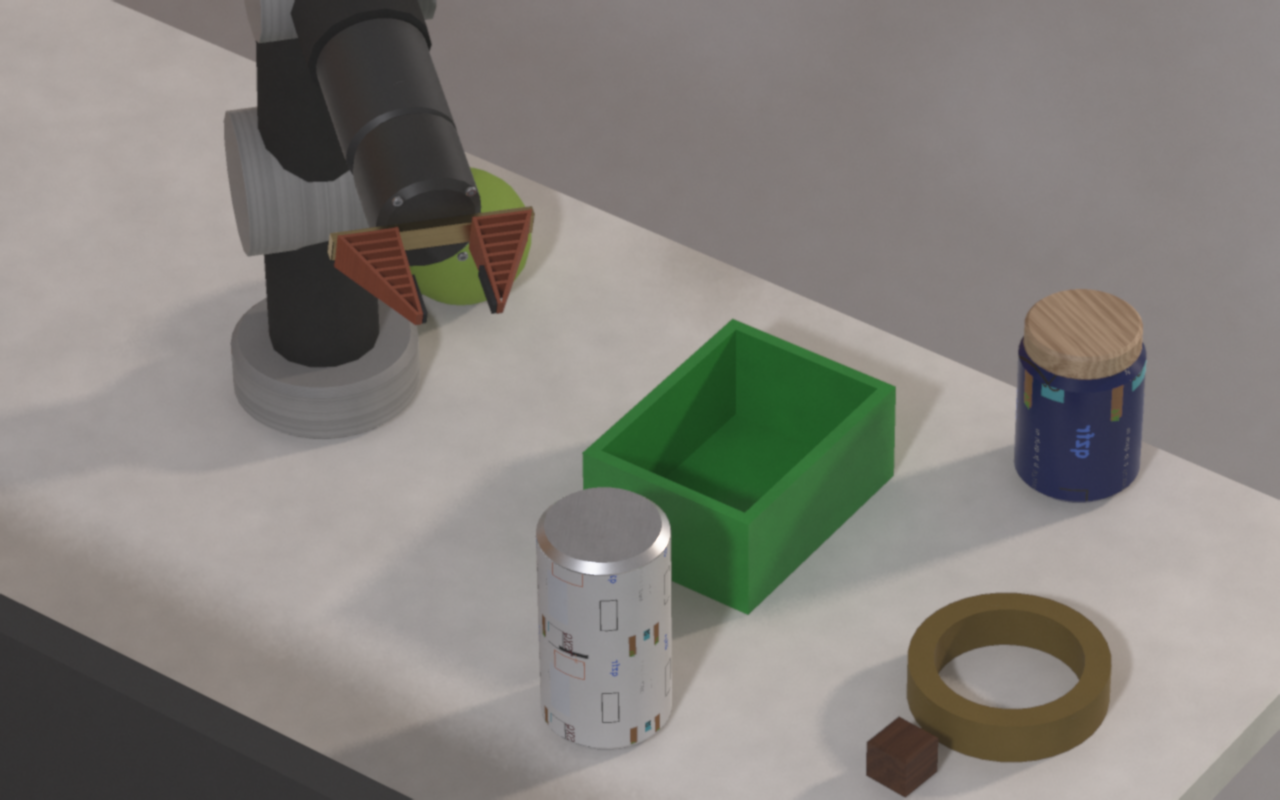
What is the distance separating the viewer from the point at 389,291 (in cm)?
246.9

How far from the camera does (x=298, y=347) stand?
9.689 ft

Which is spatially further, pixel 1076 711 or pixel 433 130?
pixel 1076 711

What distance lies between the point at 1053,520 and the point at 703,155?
177.7 cm

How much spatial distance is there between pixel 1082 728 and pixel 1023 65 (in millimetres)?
2043

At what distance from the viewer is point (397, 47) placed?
99.95 inches

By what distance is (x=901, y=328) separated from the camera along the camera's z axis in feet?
14.652

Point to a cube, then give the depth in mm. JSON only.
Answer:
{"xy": [902, 756], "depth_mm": 2726}

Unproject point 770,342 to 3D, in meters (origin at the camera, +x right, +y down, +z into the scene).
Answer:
(0.069, -0.030, 2.930)

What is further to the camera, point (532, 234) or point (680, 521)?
point (532, 234)

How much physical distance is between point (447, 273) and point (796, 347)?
0.212 m

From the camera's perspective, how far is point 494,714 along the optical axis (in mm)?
2791

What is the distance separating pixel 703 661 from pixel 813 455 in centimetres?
12.4

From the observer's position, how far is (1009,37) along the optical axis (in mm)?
4786

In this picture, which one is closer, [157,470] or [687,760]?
[687,760]

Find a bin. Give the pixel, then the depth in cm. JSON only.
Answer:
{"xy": [750, 458], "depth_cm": 294.5}

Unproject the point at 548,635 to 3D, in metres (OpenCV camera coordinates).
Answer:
(-0.045, 0.116, 2.737)

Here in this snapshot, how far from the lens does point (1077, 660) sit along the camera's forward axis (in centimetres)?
280.3

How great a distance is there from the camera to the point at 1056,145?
466.1 centimetres
